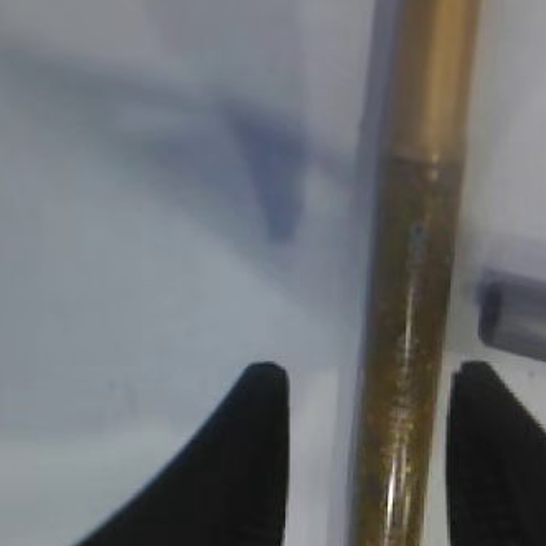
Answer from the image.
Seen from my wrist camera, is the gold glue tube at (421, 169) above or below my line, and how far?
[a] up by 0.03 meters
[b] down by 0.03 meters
[a] up by 0.03 meters
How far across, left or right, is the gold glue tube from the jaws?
right by 0.01 meters
